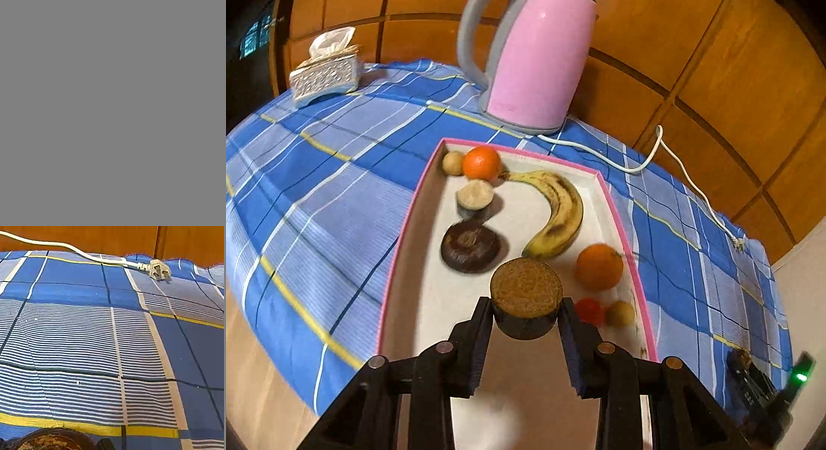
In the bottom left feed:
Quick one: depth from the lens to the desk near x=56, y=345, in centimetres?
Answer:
It's 18.5 centimetres away.
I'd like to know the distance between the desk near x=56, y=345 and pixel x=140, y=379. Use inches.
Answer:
2.9 inches
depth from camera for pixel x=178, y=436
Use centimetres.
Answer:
Close to 13.2 centimetres.
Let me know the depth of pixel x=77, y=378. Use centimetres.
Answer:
15.8 centimetres or so.
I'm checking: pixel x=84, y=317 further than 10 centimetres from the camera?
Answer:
yes
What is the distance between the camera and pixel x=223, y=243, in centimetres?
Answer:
The depth is 45.1 centimetres.
